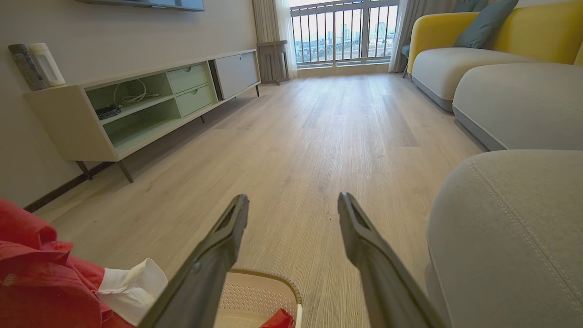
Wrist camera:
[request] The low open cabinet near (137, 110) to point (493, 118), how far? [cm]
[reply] 179.9 centimetres.
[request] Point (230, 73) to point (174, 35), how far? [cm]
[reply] 55.6 centimetres.
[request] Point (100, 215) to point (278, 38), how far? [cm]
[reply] 341.3 centimetres.
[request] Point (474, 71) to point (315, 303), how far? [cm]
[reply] 151.7 centimetres.
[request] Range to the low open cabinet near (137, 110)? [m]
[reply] 1.218 metres.
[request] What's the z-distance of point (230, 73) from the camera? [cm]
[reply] 212.1 centimetres.
